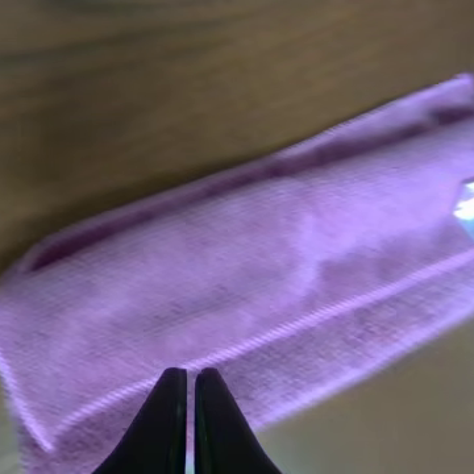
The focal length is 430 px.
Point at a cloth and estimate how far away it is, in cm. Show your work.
Pixel: (283, 271)
Opposite edges: (242, 167), (331, 394)
Span in the image = √((331 - 242)² + (394 - 167)²) = 244 px
True span ≈ 11.7 cm
Depth = focal length × true span / span in the image = 430 × 11.7 / 244 = 20.6 cm
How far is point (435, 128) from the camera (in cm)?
23.6
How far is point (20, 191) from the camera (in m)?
0.196
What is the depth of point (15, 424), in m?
0.188
